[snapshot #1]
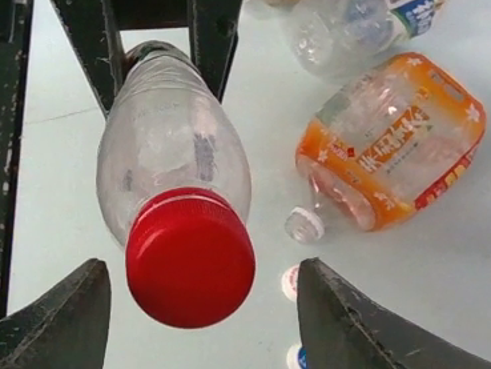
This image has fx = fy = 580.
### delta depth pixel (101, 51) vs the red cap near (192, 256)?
Approx. 8.5 centimetres

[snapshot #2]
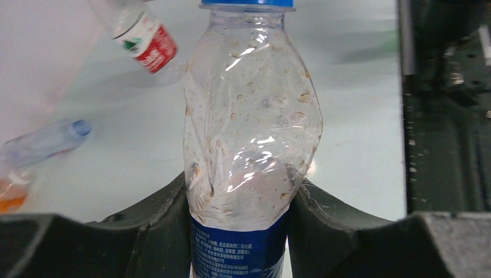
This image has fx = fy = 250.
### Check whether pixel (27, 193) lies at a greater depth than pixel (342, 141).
Yes

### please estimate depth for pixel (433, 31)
Approx. 30.9 centimetres

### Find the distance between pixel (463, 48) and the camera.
Approx. 30.4 centimetres

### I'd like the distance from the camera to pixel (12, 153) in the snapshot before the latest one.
Approx. 44.3 centimetres

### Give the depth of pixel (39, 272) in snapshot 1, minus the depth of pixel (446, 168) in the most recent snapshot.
15.2 centimetres

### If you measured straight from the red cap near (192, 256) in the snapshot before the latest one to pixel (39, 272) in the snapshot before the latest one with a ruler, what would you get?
Approx. 31.4 centimetres

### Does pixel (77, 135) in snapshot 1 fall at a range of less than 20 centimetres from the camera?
No

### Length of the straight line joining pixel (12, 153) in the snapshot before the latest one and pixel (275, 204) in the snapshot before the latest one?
Approx. 21.6 centimetres

